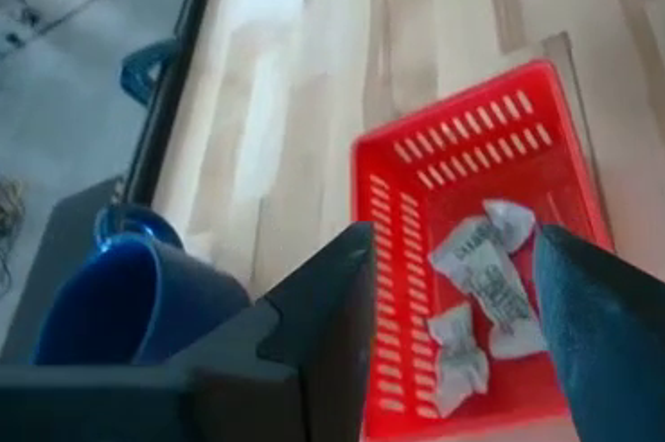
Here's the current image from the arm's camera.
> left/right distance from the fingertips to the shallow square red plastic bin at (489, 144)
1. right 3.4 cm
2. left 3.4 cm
1
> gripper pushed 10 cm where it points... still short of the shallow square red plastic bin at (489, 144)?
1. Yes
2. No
1
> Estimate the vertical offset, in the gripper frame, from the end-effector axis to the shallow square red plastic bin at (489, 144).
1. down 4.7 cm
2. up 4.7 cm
1
